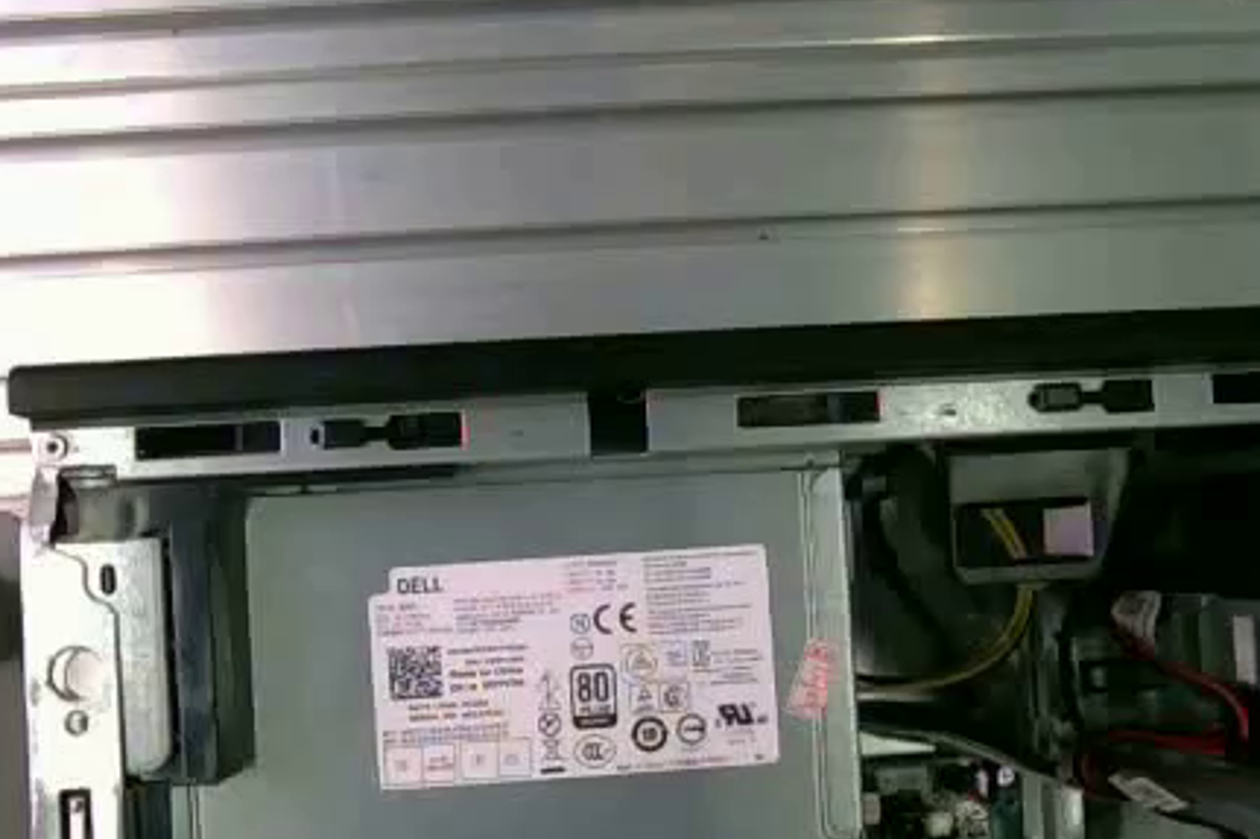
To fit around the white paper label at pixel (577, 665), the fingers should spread 42 mm.
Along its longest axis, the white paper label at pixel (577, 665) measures 77 mm.
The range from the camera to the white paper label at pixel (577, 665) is 224 mm.
